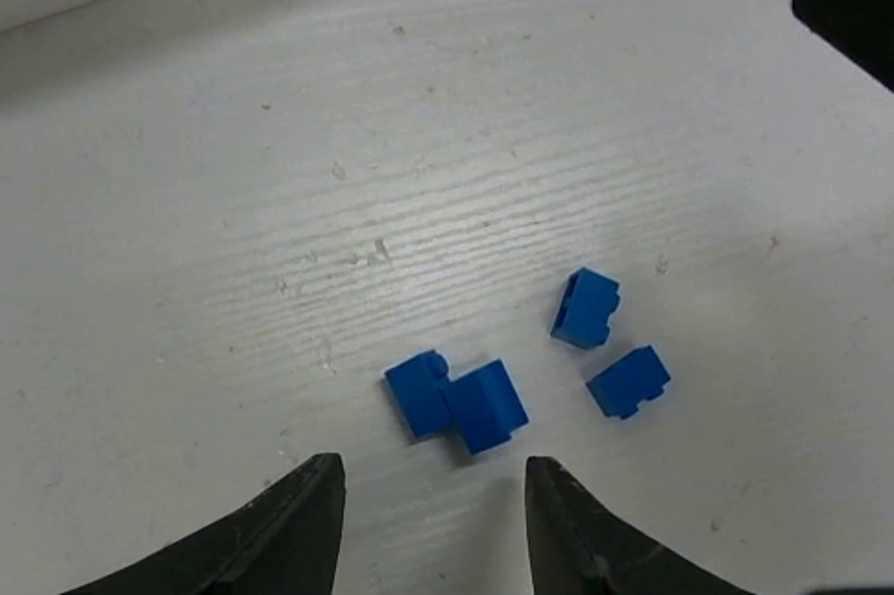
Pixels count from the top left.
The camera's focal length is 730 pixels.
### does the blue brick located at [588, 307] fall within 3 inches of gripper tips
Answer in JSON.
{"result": true}

